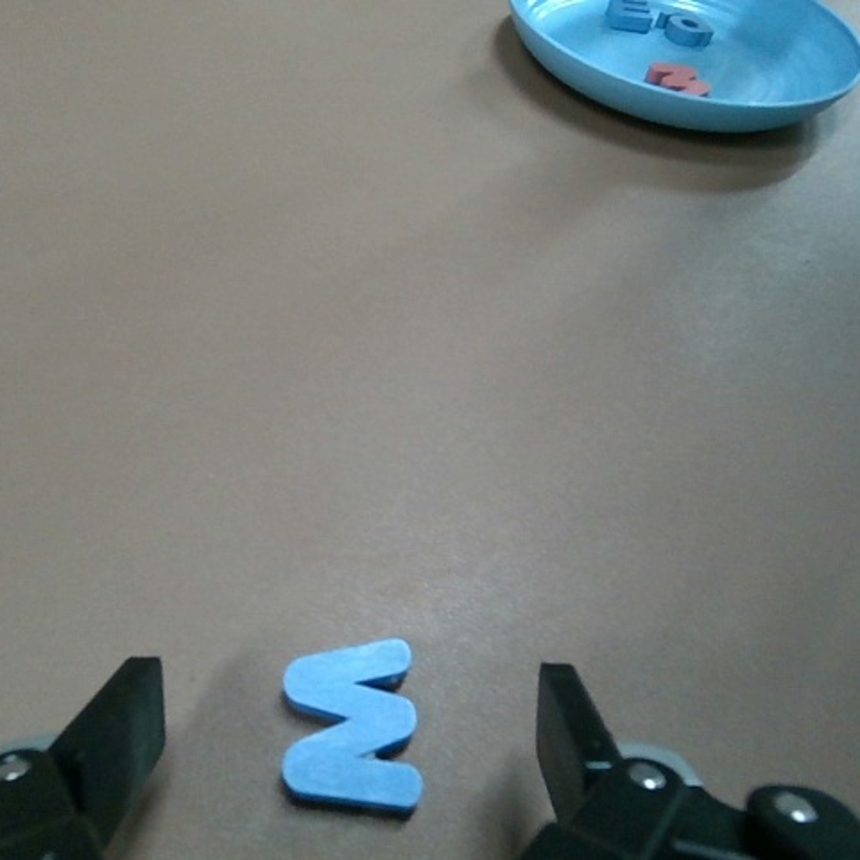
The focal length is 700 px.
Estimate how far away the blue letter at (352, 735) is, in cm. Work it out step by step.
Real size ≈ 3.5 cm
Edges: (352, 647), (352, 805)
Size in pixels = 805 − 647 = 158 px
Depth = focal length × real size ÷ size in pixels = 700 × 3.5 ÷ 158 = 15.5 cm
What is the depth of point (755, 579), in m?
0.201
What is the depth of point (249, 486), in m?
0.204
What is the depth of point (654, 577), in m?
0.198
